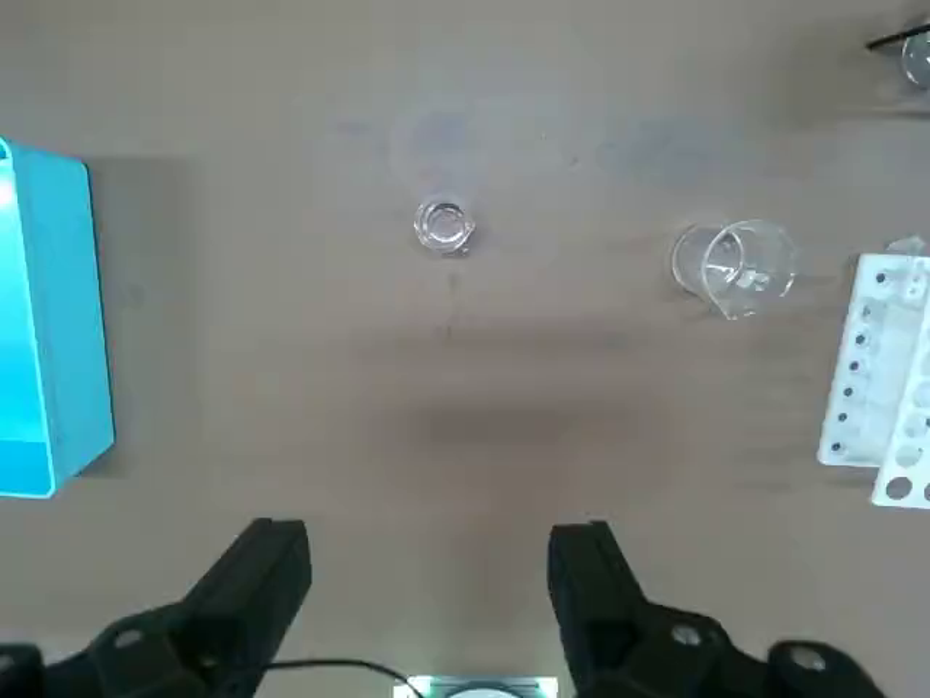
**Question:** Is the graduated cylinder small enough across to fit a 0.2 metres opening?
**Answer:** yes

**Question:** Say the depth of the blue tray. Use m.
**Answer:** 0.524

